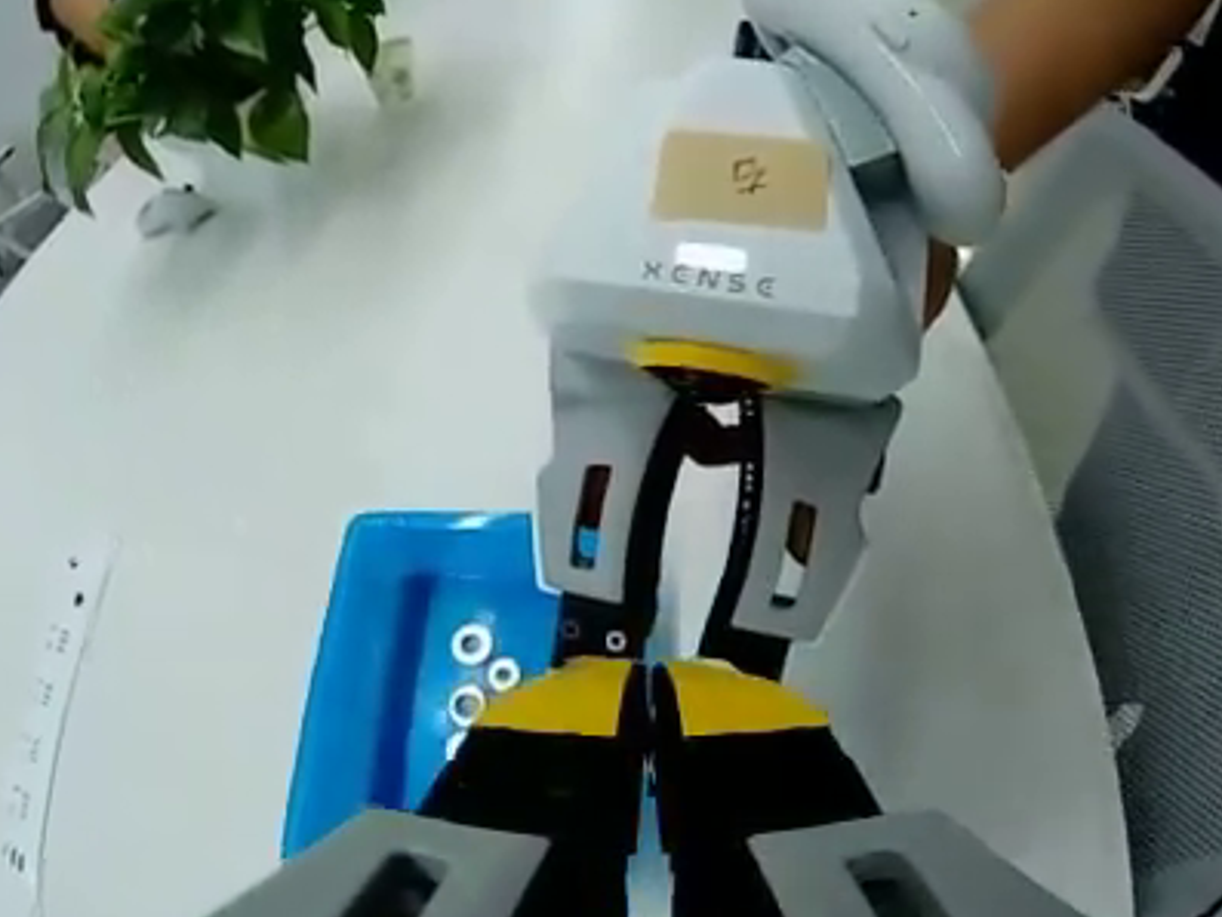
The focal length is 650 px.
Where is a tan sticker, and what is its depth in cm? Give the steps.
Location: (715, 180)
Edges: (659, 174), (825, 186)
Apparent size = √((825 - 659)² + (186 - 174)²) = 166 px
Physical size ≈ 2.4 cm
Distance from the camera = focal length × physical size / apparent size = 650 × 2.4 / 166 = 9.4 cm
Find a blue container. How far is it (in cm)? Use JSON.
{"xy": [423, 580], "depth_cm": 29.4}
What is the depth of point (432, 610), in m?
0.29
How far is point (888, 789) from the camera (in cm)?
21.1
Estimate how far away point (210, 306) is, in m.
0.48
